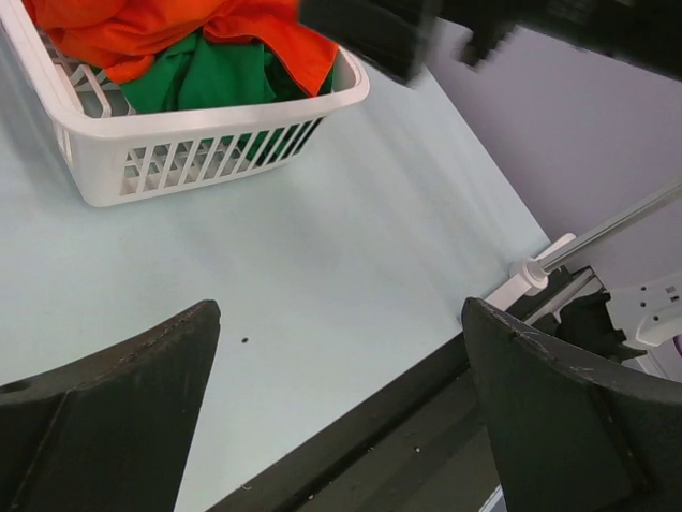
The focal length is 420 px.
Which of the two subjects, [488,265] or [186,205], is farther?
[488,265]

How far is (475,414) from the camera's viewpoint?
49.7 centimetres

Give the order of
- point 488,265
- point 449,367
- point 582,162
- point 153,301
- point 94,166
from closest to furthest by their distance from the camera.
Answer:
point 94,166 → point 153,301 → point 449,367 → point 488,265 → point 582,162

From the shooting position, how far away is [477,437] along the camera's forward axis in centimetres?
48.3

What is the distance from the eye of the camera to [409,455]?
43.1 cm

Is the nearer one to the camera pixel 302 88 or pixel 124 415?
pixel 124 415

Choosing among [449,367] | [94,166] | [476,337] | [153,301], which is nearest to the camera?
[476,337]

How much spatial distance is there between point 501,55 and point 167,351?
0.888 meters

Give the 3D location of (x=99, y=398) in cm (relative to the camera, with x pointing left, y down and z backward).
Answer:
(4.5, 2.6, -7.7)

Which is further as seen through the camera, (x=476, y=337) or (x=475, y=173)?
(x=475, y=173)

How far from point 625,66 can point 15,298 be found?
2.831 feet

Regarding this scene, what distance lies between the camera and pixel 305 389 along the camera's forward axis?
41.6 cm

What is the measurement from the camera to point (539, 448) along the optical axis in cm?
9.2

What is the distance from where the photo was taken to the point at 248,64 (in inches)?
15.90

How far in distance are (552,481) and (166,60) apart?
424 millimetres

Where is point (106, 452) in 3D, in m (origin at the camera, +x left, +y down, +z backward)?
(0.045, 0.038, -0.080)

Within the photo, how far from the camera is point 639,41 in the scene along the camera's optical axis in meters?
0.181

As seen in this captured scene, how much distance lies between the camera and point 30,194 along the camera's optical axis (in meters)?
0.378

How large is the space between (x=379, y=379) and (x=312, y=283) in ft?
0.425

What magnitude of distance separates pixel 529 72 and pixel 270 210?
595 millimetres

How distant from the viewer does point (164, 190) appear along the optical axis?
41.9 centimetres

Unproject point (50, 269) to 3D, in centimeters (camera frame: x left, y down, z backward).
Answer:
(24.9, 1.2, -35.8)

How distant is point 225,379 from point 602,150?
2.371ft
